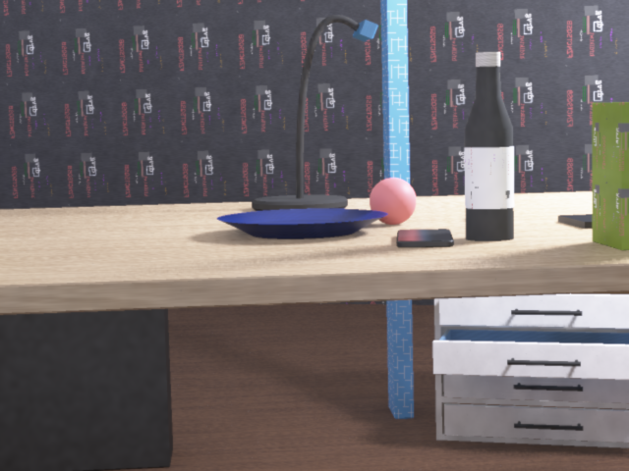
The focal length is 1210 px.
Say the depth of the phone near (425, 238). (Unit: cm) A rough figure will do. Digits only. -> 145
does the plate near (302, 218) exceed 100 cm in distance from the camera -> Yes
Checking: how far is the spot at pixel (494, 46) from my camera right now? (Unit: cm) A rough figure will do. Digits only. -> 477
